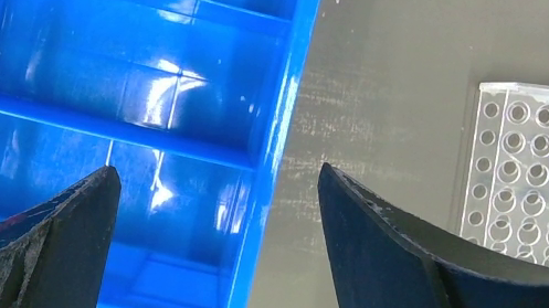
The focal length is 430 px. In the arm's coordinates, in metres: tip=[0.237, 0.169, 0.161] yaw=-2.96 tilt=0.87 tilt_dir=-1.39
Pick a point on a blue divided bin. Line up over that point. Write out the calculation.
Blue divided bin: at (131, 69)
Spot straight below the gripper: (220, 151)
Gap right in the image ≈ -0.061 m
Gap up in the image ≈ 0.052 m
Image right, in the arm's axes = (cos(yaw), sin(yaw)) = (cos(-2.96), sin(-2.96)) = (-0.984, -0.181)
Image up, in the arm's axes = (-sin(yaw), cos(yaw)) = (0.181, -0.984)
Move = gap right * image right + gap up * image up = -0.061 * (-0.984, -0.181) + 0.052 * (0.181, -0.984) = (0.069, -0.040) m
Goal = tip + move = (0.237, 0.169) + (0.069, -0.040) = (0.306, 0.129) m
Distance to move = sqrt(0.069^2 + (-0.040)^2) = 0.080 m
Lined up already (within 0.02 m)? 0.080 >= 0.02, so no
